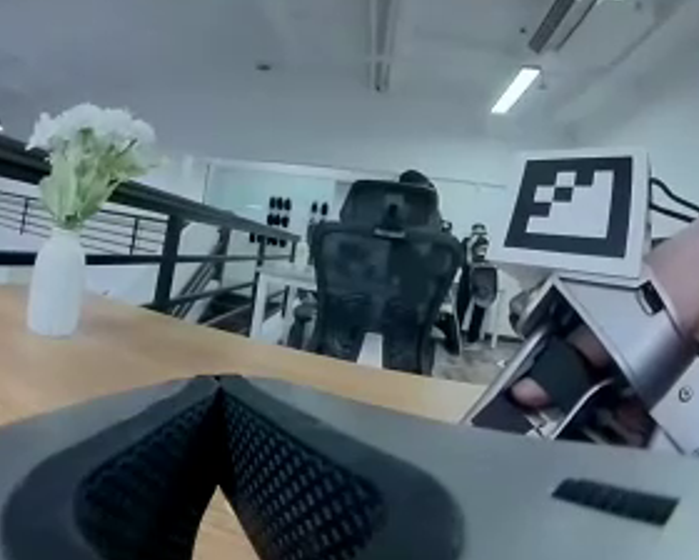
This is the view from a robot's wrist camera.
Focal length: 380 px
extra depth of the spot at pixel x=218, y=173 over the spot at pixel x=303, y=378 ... 5.2 metres
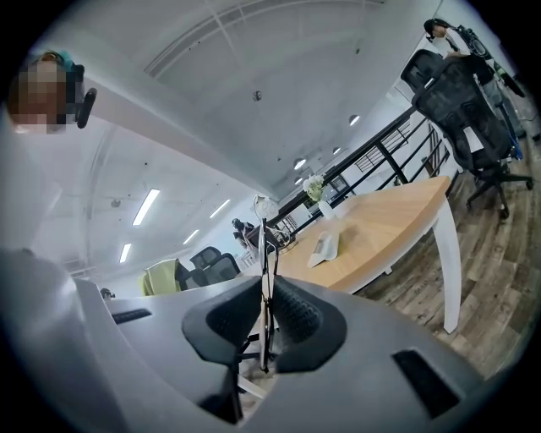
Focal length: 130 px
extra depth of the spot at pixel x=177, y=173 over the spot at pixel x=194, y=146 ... 1.8 metres
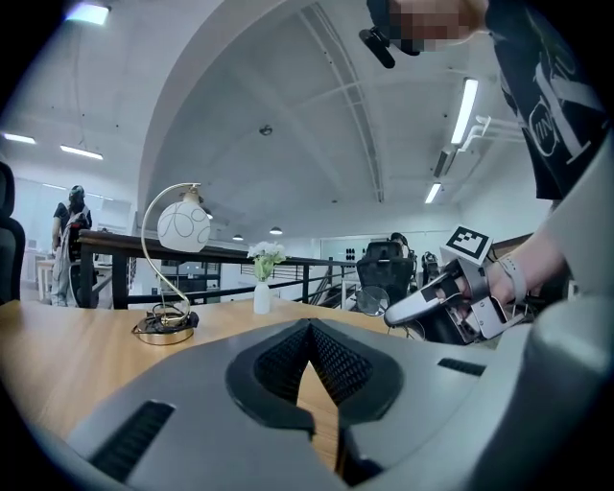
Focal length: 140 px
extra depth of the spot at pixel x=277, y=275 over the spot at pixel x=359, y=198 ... 1.3 metres
